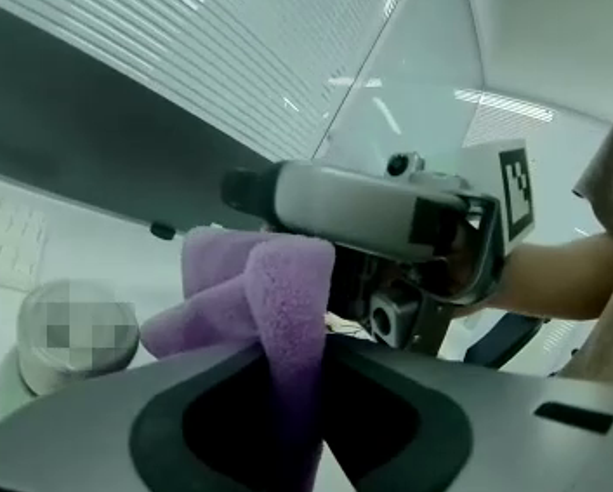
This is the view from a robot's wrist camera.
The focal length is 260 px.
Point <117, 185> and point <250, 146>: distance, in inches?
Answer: 12.6 in.
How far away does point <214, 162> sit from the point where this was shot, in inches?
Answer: 20.3 in.
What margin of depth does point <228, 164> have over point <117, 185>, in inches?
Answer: 5.1 in.
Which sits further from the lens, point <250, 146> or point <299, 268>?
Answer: Point <250, 146>.
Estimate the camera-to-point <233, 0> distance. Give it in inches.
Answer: 15.2 in.
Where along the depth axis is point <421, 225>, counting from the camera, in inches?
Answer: 4.1 in.
